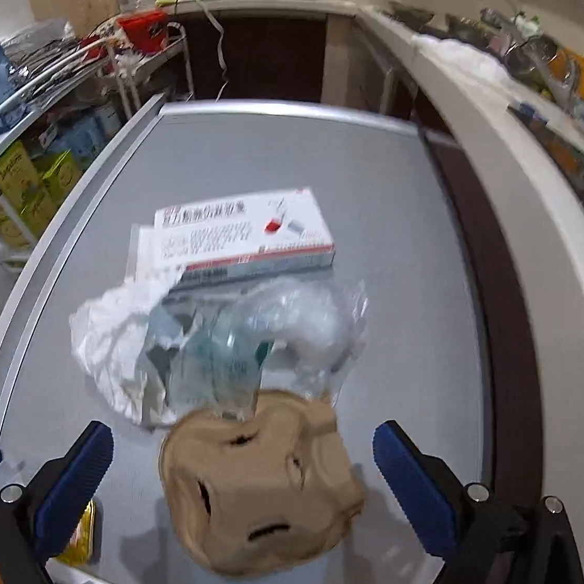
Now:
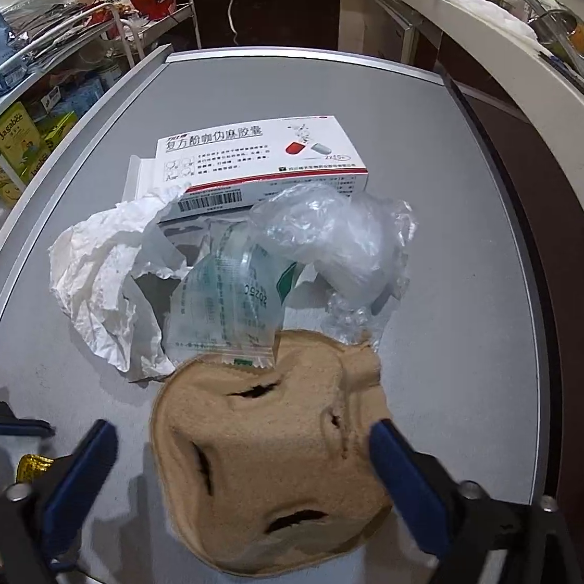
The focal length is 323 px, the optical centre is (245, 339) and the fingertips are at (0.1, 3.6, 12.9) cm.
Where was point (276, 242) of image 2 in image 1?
[253, 329]
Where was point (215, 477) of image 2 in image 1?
[212, 501]
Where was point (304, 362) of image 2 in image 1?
[276, 414]
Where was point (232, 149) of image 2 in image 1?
[219, 226]
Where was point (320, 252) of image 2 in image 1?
[288, 334]
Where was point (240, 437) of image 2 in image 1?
[228, 472]
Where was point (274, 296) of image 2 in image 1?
[253, 365]
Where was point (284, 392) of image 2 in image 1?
[260, 440]
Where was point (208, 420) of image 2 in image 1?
[204, 460]
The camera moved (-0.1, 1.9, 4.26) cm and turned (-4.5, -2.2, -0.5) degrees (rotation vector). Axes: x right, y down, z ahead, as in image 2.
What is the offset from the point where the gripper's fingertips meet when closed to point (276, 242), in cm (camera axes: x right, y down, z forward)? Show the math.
Same point in image 1: (253, 329)
Lens distortion: small
Corrected for the turn = (253, 329) rotated by (4.5, 2.2, 0.5) degrees = (266, 304)
Shift in y = 304 − 242 = 62 px
Pixels from centre = 304 − 339 = -35 px
Depth = (focal length × move down − pixels from centre × move ahead) / shift = (323 × 1.9 − (-35) × 4.26) / 62 = (613.7 − (-149.1)) / 62 = 762.8 / 62 = 12.3 cm
Right of the camera = (x − centre x) × depth / focal length = (276 − 245) × 12.3 / 323 = 1.2 cm
Down from the camera = (y − centre y) × depth / focal length = (242 − 339) × 12.3 / 323 = -3.7 cm
From the fingertips = (right, down, depth) − fingertips = (1.2, -3.7, 12.3) − (0.1, 3.6, 12.9) = (1.1, -7.3, -0.6) cm
Between the fingers? no
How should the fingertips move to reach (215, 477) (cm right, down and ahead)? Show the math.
Same point in image 1: (212, 501)
Lens distortion: too large to triangulate
Depth ≈ 12.1 cm
Right of the camera ≈ -1.2 cm
Down from the camera ≈ 5.6 cm
From the fingertips = (right, down, depth) − fingertips = (-1.2, 5.6, 12.1) − (0.1, 3.6, 12.9) = (-1.3, 2.0, -0.8) cm
Between the fingers? maybe
